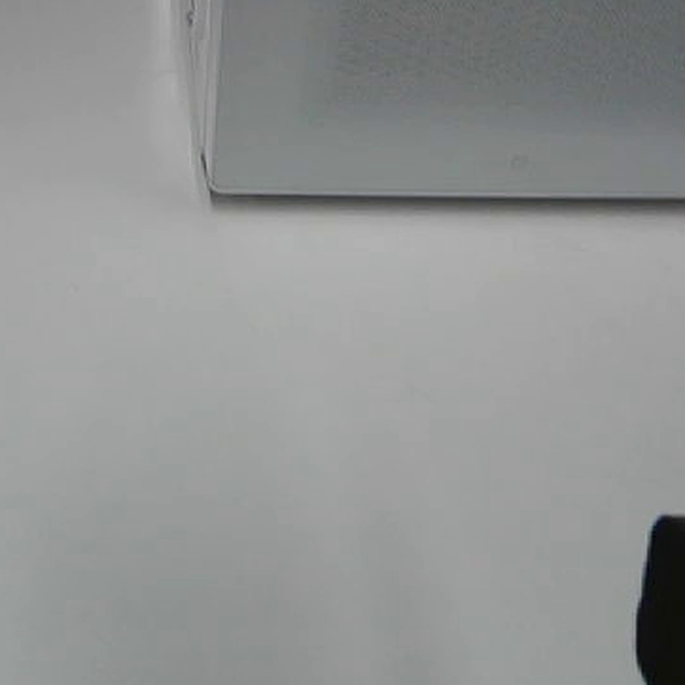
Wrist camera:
Determine if the end effector, advanced 20 cm along its pointing direction, would still be short of the microwave at (373, 65). True or false?
Answer:
True.
By how much, and which way, is the microwave at (373, 65) off to the side of the gripper in centimeters? Number only. Positive means right.
Answer:
5.1
